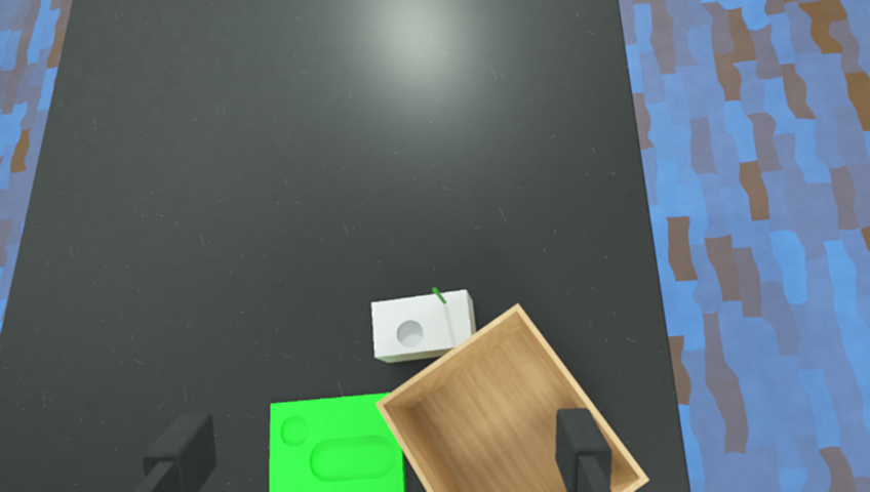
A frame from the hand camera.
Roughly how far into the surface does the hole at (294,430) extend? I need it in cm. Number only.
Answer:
0.5
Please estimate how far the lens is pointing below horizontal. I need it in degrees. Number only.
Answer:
70
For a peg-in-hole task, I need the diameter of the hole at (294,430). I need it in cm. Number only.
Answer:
3.0
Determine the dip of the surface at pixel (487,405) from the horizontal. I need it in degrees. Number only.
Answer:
0
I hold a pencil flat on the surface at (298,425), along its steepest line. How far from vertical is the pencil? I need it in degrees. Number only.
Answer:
90
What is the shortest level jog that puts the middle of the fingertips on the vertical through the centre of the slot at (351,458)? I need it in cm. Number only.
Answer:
15.3
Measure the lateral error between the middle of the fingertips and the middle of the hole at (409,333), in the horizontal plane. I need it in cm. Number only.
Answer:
11.8
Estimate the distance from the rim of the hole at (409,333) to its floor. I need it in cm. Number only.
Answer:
0.9
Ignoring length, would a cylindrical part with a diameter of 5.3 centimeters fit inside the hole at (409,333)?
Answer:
No.
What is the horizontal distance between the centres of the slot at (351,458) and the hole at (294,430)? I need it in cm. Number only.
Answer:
6.6
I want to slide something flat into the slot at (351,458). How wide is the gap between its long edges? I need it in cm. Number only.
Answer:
4.0
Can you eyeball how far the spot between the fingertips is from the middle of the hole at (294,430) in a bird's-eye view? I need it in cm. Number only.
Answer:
21.1
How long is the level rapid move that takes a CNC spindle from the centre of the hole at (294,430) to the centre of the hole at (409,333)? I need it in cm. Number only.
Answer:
15.5
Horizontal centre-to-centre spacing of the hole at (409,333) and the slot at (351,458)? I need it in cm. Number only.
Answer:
13.2
